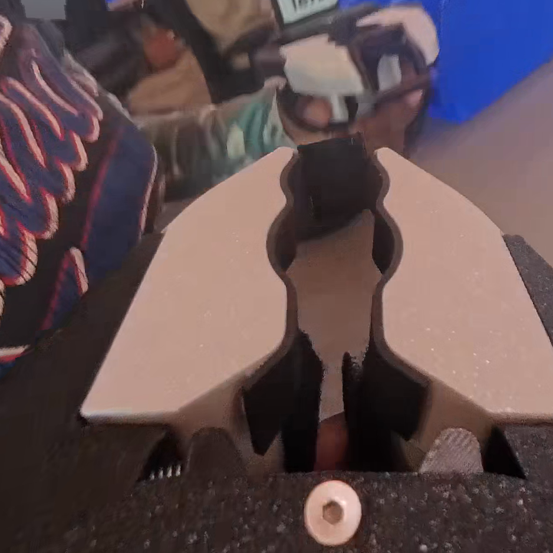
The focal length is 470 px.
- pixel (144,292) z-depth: 0.087 meters.
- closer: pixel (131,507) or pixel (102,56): Pixel (131,507).
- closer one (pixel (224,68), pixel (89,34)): Pixel (224,68).
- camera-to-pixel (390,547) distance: 0.053 meters.
